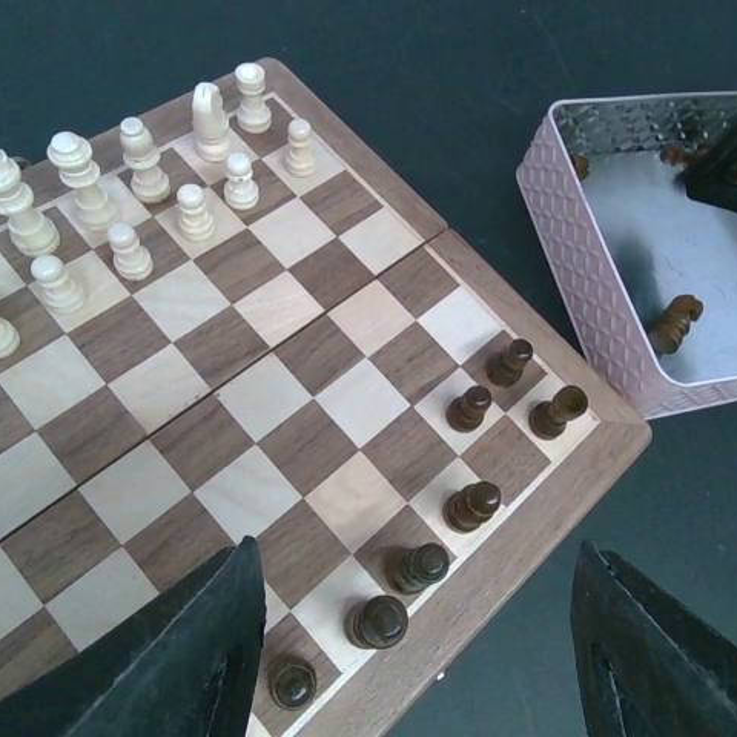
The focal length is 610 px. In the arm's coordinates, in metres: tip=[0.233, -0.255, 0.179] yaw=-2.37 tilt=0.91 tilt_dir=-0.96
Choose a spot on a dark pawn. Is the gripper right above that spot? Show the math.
Dark pawn: pixel (473, 505)
Where the gripper would land: (354, 617)
Error right in the image ≈ 0.041 m
Error up in the image ≈ 0.039 m
Image right, in the arm's axes = (cos(yaw), sin(yaw)) = (cos(-2.37), sin(-2.37)) = (-0.717, -0.697)
Image up, in the arm's axes = (-sin(yaw), cos(yaw)) = (0.697, -0.717)
Move = error right * image right + error up * image up = 0.041 * (-0.717, -0.697) + 0.039 * (0.697, -0.717) = (-0.002, -0.057) m
Target = tip + move = (0.233, -0.255) + (-0.002, -0.057) = (0.231, -0.312) m
Length of the move = sqrt((-0.002)^2 + (-0.057)^2) = 0.057 m
Lined up (within 0.02 m)? 0.057 >= 0.02, so no
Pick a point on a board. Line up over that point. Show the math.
Board: pixel (263, 387)
Where the gripper would land: (354, 617)
Error right in the image ≈ -0.040 m
Error up in the image ≈ 0.092 m
Image right, in the arm's axes = (cos(yaw), sin(yaw)) = (cos(-2.37), sin(-2.37)) = (-0.717, -0.697)
Image up, in the arm's axes = (-sin(yaw), cos(yaw)) = (0.697, -0.717)
Move = error right * image right + error up * image up = -0.040 * (-0.717, -0.697) + 0.092 * (0.697, -0.717) = (0.093, -0.038) m
Target = tip + move = (0.233, -0.255) + (0.093, -0.038) = (0.326, -0.293) m
Length of the move = sqrt(0.093^2 + (-0.038)^2) = 0.100 m
Lined up to begin with (within 0.02 m)? 0.100 >= 0.02, so no
